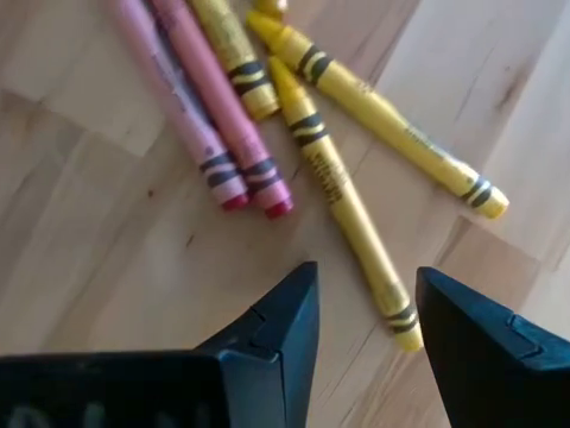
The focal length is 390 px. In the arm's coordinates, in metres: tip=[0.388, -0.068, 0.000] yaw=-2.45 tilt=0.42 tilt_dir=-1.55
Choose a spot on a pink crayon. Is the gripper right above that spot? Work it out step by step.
Pink crayon: at (268, 190)
Going straight down, the gripper lands at: (375, 279)
Error right in the image ≈ -0.030 m
Error up in the image ≈ 0.025 m
Image right, in the arm's axes = (cos(yaw), sin(yaw)) = (cos(-2.45), sin(-2.45)) = (-0.770, -0.638)
Image up, in the arm's axes = (-sin(yaw), cos(yaw)) = (0.638, -0.770)
Move = error right × image right + error up × image up = -0.030 × (-0.770, -0.638) + 0.025 × (0.638, -0.770) = (0.039, 0.000) m
Target = tip + move = (0.388, -0.068) + (0.039, 0.000) = (0.427, -0.068) m
Length of the move = √(0.039² + 0.000²) = 0.039 m
Lined up (within 0.02 m)? 0.039 ≥ 0.02, so no
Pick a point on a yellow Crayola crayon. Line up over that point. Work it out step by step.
Yellow Crayola crayon: at (329, 76)
Going straight down, the gripper lands at: (375, 279)
Error right in the image ≈ -0.015 m
Error up in the image ≈ 0.056 m
Image right, in the arm's axes = (cos(yaw), sin(yaw)) = (cos(-2.45), sin(-2.45)) = (-0.770, -0.638)
Image up, in the arm's axes = (-sin(yaw), cos(yaw)) = (0.638, -0.770)
Move = error right × image right + error up × image up = -0.015 × (-0.770, -0.638) + 0.056 × (0.638, -0.770) = (0.047, -0.034) m
Target = tip + move = (0.388, -0.068) + (0.047, -0.034) = (0.435, -0.102) m
Length of the move = √(0.047² + (-0.034)²) = 0.058 m
Lined up before the move (within 0.02 m)? 0.058 ≥ 0.02, so no
